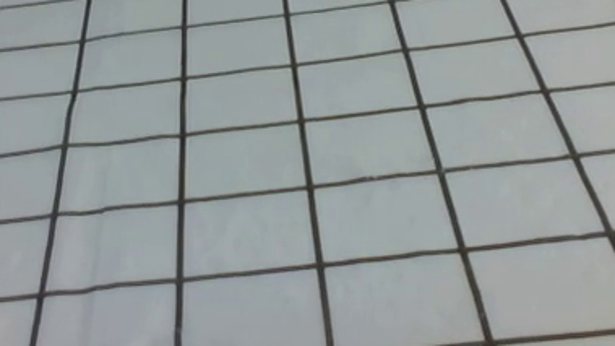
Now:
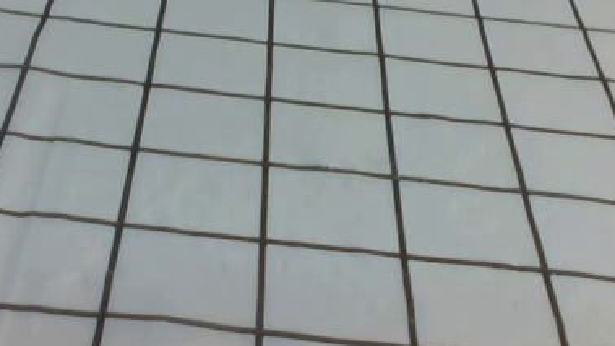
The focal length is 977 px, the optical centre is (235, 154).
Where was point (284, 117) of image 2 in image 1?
[320, 136]
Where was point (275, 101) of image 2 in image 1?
[308, 122]
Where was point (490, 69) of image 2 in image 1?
[518, 36]
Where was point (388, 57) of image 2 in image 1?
[413, 50]
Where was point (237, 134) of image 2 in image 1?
[277, 163]
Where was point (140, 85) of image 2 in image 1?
[175, 137]
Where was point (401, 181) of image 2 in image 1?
[447, 173]
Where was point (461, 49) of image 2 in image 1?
[485, 24]
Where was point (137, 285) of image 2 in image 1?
[205, 337]
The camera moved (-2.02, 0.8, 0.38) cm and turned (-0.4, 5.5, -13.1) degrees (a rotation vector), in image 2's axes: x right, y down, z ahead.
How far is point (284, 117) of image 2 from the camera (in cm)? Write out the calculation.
Same point in image 1: (320, 136)
Lens distortion: small
Without the rotation = (320, 136) rotated by (0.4, -5.5, 13.1) degrees = (229, 138)
Shift in x = 229 − 284 = -55 px
Pixels from centre = 229 − 235 = -6 px
Depth = (focal length × move right − pixels from centre × move ahead) ÷ shift = (977 × (-2.02) − (-6) × 0.38) ÷ (-55) = (-1973.54 − (-2.28)) ÷ (-55) = -1971.26 ÷ (-55) = 35.8 cm
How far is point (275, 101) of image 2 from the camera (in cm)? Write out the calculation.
Same point in image 1: (308, 122)
Lens distortion: small
Without the rotation = (308, 122) rotated by (0.4, -5.5, 13.1) degrees = (221, 122)
Shift in x = 221 − 275 = -54 px
Pixels from centre = 221 − 235 = -14 px
Depth = (focal length × move right − pixels from centre × move ahead) ÷ shift = (977 × (-2.02) − (-14) × 0.38) ÷ (-54) = (-1973.54 − (-5.32)) ÷ (-54) = -1968.22 ÷ (-54) = 36.4 cm
